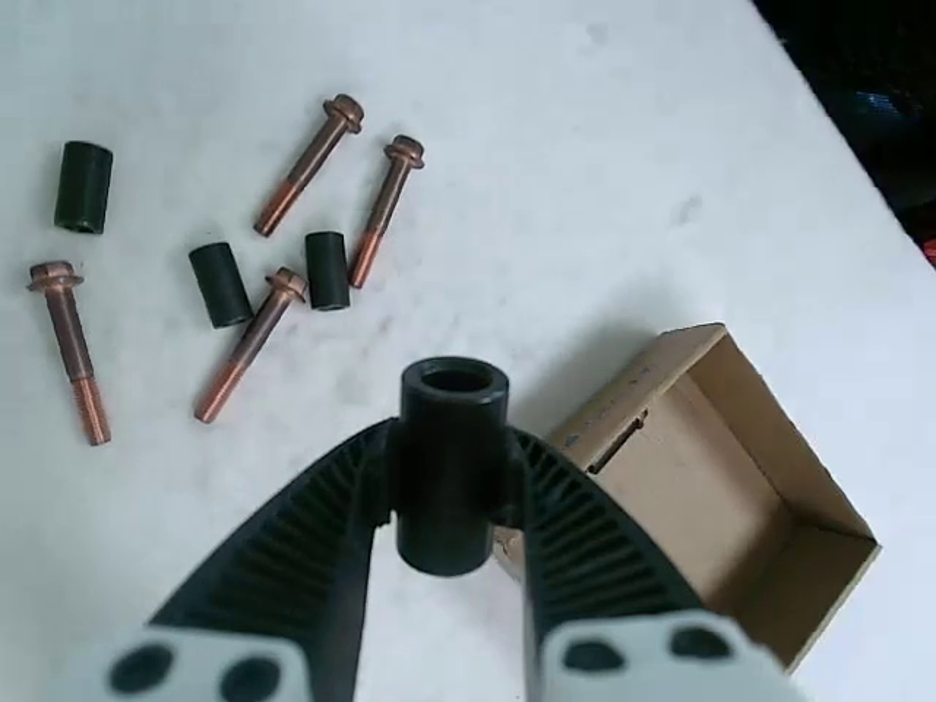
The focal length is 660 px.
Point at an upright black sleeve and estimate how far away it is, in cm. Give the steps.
Location: (449, 484)
Opposite edges: (456, 357), (456, 575)
Size in the image = 575 - 357 = 218 px
Real size ≈ 4.3 cm
Distance = focal length · real size / size in the image = 660 · 4.3 / 218 = 13.0 cm
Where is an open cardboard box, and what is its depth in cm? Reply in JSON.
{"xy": [731, 470], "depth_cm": 37.2}
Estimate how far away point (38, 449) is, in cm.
26.9
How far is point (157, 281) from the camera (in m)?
0.286
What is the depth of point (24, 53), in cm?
27.4
